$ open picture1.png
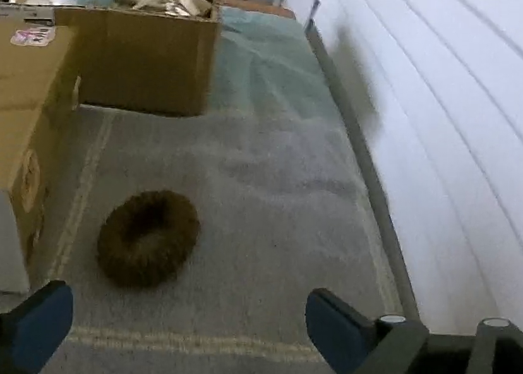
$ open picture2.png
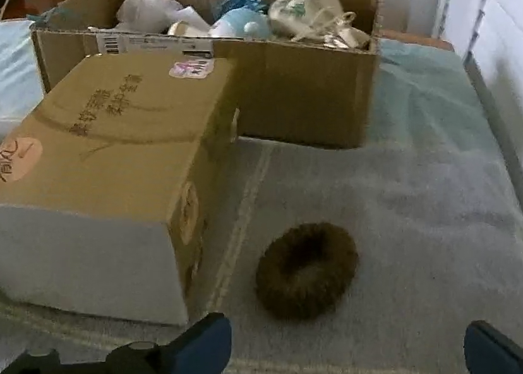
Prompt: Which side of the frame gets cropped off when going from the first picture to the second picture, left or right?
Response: Right

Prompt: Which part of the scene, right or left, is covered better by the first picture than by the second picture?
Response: Right

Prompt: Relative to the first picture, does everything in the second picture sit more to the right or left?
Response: Right

